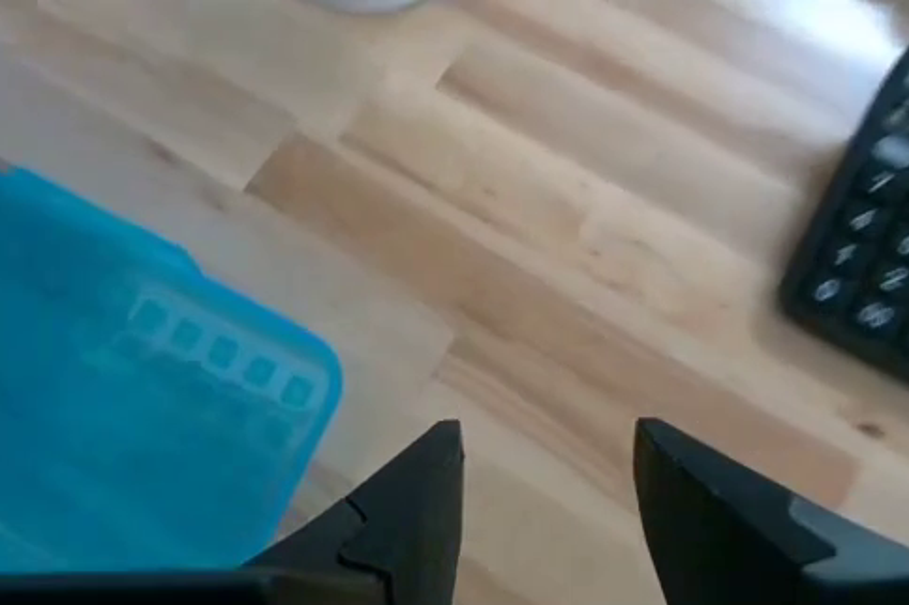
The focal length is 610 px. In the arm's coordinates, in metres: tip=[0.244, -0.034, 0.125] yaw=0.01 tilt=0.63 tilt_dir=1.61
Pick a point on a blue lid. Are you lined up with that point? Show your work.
Blue lid: at (115, 397)
Where the gripper would land if lowered vertically: (535, 481)
Gap right in the image ~ -0.171 m
Gap up in the image ~ 0.033 m
Image right, in the arm's axes = (cos(yaw), sin(yaw)) = (cos(0.01), sin(0.01)) = (1.000, 0.010)
Image up, in the arm's axes = (-sin(yaw), cos(yaw)) = (-0.010, 1.000)
Move = gap right * image right + gap up * image up = -0.171 * (1.000, 0.010) + 0.033 * (-0.010, 1.000) = (-0.171, 0.031) m
Goal = tip + move = (0.244, -0.034) + (-0.171, 0.031) = (0.073, -0.003) m
Length of the move = sqrt((-0.171)**2 + 0.031**2) = 0.174 m
Lined up (within 0.02 m)? 0.174 >= 0.02, so no
